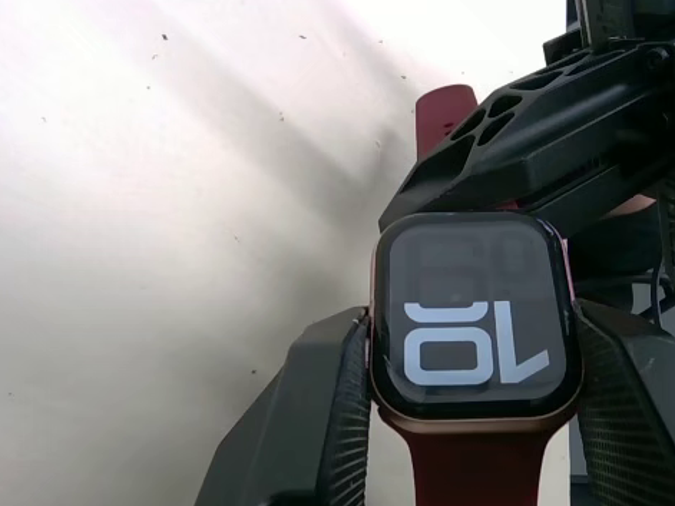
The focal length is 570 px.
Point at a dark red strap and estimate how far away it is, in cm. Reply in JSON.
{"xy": [476, 482], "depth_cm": 8.9}
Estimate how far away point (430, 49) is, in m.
0.277
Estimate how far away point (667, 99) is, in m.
0.124
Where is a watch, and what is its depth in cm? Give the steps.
Position in the image: (476, 363)
Opposite edges: (380, 411), (575, 411)
Size in the image = 575 - 380 = 195 px
True size ≈ 3.0 cm
Depth = focal length * true size / size in the image = 570 * 3.0 / 195 = 8.8 cm
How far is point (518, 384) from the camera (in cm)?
8.6
